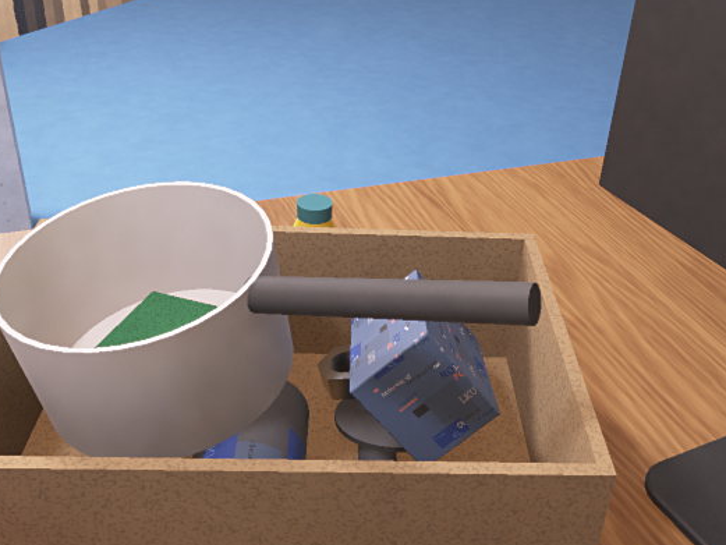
Query: In this image, which is closer: the spot at pixel (241, 358) or the spot at pixel (6, 167)?
Result: the spot at pixel (241, 358)
Query: From where this photo was taken, how far away is the pot seen at (208, 356)?
Result: 0.487 m
Query: For this image, determine the depth of the spot at pixel (294, 432).
Result: 0.556 m
